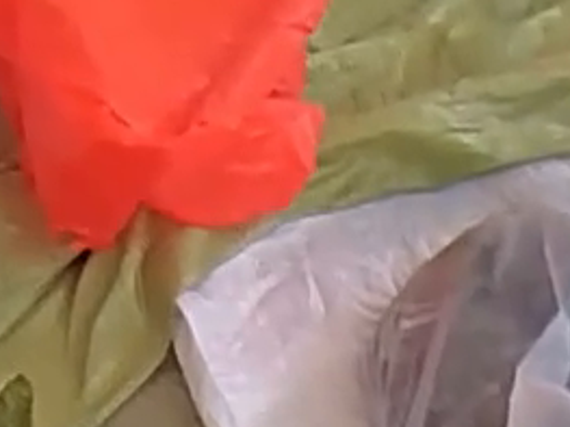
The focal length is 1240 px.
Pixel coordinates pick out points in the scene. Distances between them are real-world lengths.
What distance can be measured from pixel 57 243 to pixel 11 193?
5.2cm

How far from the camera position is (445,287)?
799 millimetres

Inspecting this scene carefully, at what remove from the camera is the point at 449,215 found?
37.54 inches

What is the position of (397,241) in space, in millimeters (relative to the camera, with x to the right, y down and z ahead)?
(84, 21, 936)

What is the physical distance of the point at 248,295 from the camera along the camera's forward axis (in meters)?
0.90

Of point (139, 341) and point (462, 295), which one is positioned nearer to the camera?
point (462, 295)

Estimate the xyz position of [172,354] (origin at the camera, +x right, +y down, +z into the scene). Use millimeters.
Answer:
(-79, 98, 863)

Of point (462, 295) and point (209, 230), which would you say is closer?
point (462, 295)

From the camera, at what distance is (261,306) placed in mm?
897

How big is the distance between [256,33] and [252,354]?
231 millimetres

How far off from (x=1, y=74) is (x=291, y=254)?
0.861ft

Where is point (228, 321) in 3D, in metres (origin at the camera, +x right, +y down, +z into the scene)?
(-0.040, 0.077, 0.875)

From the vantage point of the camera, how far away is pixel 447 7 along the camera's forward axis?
3.545 ft

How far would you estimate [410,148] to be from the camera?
3.088 ft

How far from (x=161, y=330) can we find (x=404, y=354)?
0.18 meters

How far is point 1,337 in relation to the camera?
34.97 inches

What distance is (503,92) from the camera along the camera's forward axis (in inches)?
38.30

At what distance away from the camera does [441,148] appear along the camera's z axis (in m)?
0.94

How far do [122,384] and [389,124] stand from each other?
0.28 m

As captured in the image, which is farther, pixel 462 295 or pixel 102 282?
pixel 102 282

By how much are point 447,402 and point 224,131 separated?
9.07 inches
